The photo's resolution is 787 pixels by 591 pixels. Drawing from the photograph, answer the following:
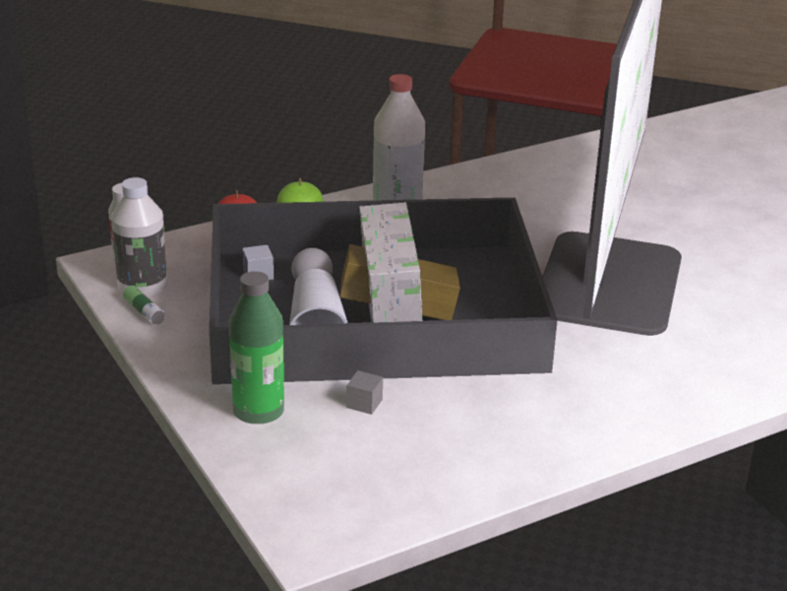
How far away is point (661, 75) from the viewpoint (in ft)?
15.77

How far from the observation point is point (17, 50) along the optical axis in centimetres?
320.8

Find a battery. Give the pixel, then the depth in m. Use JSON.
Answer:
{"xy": [144, 304], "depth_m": 1.758}

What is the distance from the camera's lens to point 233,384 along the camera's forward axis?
1581 millimetres

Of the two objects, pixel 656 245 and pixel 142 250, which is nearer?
pixel 142 250

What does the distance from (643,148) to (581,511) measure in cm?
96.9

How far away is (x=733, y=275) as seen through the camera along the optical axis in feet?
6.20

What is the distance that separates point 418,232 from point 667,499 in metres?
1.27

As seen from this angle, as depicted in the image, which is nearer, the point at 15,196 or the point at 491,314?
the point at 491,314

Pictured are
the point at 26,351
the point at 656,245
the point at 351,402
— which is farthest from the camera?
the point at 26,351

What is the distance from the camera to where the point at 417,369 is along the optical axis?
65.67 inches

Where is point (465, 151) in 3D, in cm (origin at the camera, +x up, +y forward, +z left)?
(43.4, 429.6, -21.8)

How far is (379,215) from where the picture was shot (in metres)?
1.79

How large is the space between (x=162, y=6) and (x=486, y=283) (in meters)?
3.69

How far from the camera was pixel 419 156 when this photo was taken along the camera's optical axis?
193.4cm

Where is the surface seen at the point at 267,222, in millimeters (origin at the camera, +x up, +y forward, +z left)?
(97, 1880, 167)

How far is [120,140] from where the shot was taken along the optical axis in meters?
4.30

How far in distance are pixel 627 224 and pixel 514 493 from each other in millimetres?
622
